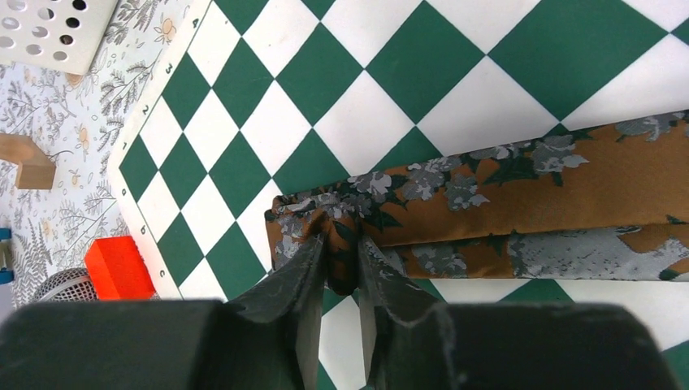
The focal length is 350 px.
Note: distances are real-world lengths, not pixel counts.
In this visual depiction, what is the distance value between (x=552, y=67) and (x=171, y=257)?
240mm

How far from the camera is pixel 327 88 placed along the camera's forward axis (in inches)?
6.68

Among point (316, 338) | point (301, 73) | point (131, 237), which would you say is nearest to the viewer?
point (316, 338)

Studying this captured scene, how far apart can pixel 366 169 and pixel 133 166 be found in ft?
0.639

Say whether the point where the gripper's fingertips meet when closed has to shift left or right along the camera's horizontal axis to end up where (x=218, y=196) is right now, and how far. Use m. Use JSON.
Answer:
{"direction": "left", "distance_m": 0.075}

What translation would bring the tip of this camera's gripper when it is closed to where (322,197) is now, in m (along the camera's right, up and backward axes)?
(-0.008, 0.020, -0.008)

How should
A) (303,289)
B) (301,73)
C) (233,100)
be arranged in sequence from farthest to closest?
(233,100), (301,73), (303,289)

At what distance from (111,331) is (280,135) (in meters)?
0.160

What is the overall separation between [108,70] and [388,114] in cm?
25.2

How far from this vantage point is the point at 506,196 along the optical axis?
4.62 inches

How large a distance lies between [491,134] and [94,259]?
0.266 meters

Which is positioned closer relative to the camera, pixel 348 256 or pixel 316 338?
pixel 316 338

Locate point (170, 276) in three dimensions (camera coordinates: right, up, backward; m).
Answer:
(-0.120, -0.053, -0.237)

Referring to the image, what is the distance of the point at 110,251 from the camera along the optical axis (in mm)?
244

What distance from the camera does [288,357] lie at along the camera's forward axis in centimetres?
6.4

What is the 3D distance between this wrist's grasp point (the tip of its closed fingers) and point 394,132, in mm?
53

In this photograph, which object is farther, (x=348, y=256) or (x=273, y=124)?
(x=273, y=124)

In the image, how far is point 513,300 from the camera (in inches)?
5.09

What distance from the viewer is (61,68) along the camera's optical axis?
10.79 inches

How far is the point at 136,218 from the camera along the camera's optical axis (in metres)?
0.257

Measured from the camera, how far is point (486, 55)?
0.435 ft

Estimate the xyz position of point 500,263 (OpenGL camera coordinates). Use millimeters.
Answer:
(55, -23, -125)

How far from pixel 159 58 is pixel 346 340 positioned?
0.735ft

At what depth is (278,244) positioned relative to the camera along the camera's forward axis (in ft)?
0.546

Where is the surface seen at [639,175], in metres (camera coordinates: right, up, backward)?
(0.084, 0.007, -0.099)

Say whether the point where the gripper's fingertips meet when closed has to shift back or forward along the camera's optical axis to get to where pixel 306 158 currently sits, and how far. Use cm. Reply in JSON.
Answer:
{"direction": "forward", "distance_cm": 2.7}

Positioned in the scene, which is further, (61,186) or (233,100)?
(61,186)
